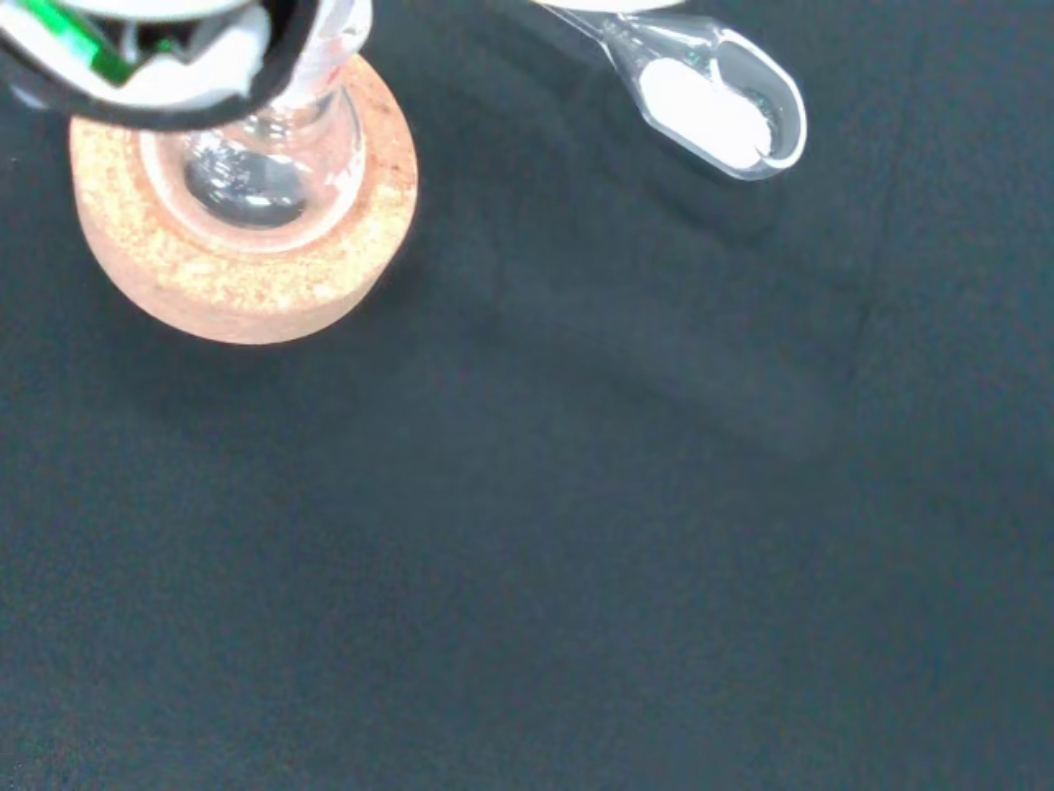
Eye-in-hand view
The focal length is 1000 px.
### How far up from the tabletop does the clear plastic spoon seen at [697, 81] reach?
approximately 0.025m

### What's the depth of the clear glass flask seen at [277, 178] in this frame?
approximately 0.231m

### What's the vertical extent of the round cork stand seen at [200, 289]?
approximately 0.030m

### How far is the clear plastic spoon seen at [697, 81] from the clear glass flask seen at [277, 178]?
approximately 0.145m

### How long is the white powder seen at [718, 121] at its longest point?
approximately 0.048m

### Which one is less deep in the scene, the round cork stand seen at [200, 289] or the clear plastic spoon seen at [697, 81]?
the round cork stand

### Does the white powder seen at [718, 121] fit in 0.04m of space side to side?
yes

